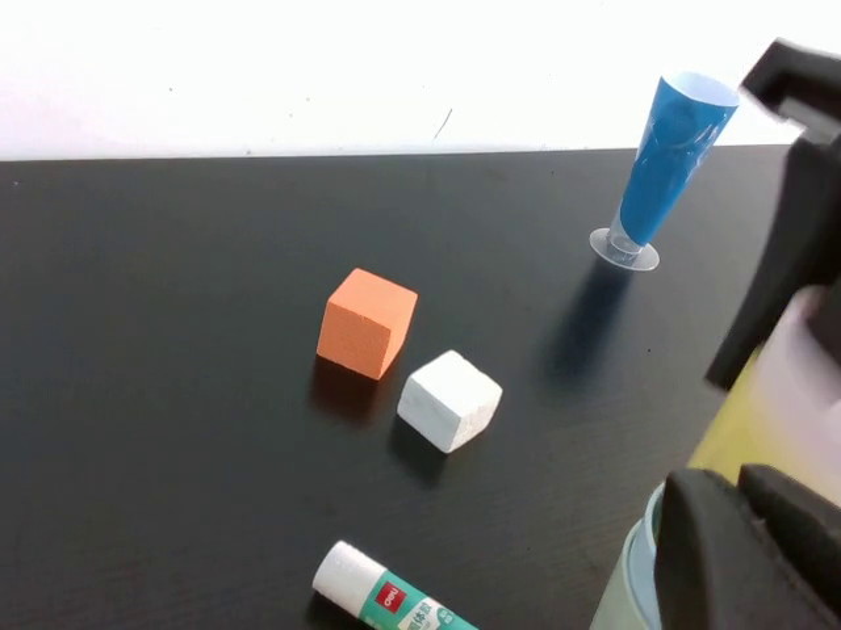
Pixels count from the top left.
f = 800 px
1. If the arm on the image's left takes whichever of the two is further left, which does it take, the orange block located at x=369, y=311 or the light blue cup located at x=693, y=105?
the orange block
2. Turning the picture 90 degrees clockwise into portrait, which half would hold the light blue cup, the top or bottom?
bottom
3. Printing this photo line by line beginning at the top, would the light blue cup start printing later than the white block located at x=448, y=399?
no
4. Rejecting the object shown lower in the frame, which of the orange block located at x=369, y=311 or the light blue cup would be chosen?
the light blue cup
